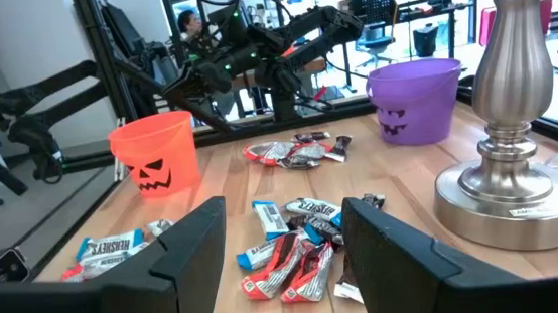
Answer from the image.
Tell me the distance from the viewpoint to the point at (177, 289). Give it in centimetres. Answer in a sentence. The picture puts the point at (177, 289) at a depth of 6 cm.
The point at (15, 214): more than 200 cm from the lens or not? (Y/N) Y
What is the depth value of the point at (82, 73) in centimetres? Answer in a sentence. The point at (82, 73) has a depth from the camera of 81 cm.
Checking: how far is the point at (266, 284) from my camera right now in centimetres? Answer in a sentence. The z-distance from the camera to the point at (266, 284) is 30 cm.
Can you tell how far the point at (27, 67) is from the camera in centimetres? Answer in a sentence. In camera coordinates, the point at (27, 67) has a depth of 381 cm.
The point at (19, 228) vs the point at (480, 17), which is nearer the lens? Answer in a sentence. Comparing the point at (19, 228) with the point at (480, 17), the nearer to the camera is the point at (19, 228).
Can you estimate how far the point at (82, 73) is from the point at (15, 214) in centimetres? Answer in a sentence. Going straight from the point at (15, 214) to the point at (82, 73) covers 328 cm.
